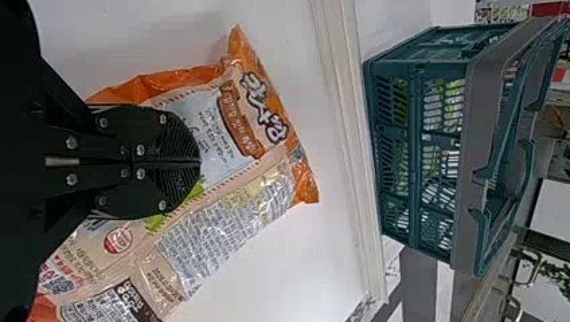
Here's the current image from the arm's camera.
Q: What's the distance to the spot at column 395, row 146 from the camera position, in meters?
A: around 0.397 meters
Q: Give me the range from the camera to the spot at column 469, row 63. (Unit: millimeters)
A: around 278 millimeters
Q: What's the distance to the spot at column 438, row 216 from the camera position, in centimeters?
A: around 40.1 centimeters
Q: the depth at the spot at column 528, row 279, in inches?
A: around 262.5 inches
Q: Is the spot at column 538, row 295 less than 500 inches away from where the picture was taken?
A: yes
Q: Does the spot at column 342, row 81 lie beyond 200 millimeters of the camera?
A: yes
